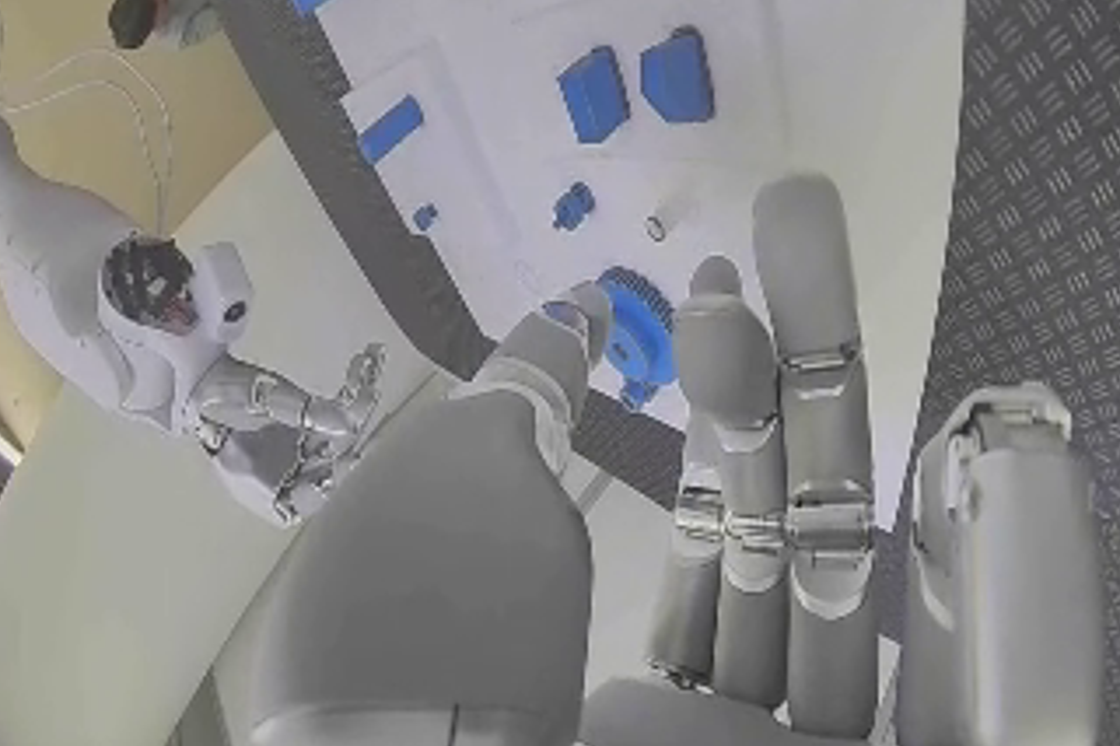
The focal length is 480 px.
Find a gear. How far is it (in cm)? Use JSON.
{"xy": [635, 337], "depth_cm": 22.5}
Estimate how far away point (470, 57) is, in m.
0.189
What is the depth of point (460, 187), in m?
0.260
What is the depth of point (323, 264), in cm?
104.2
